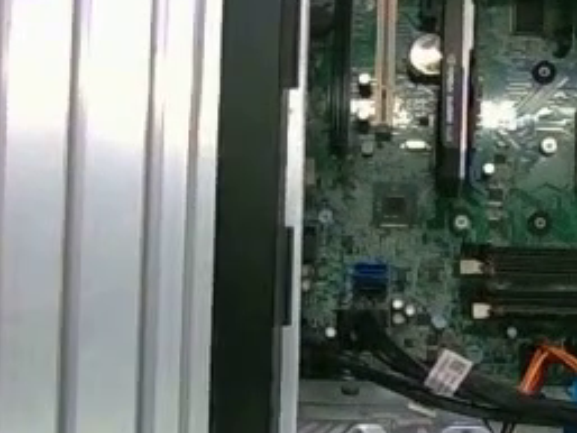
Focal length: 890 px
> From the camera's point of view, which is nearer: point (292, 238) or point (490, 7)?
Point (292, 238) is closer to the camera.
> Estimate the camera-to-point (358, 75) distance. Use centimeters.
The camera is 44.8 cm from point (358, 75).
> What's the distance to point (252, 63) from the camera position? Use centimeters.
I'd estimate 29.4 cm.
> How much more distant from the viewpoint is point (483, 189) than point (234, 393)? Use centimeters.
Just about 15.8 cm.
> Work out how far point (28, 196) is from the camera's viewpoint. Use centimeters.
48.1 cm or so.
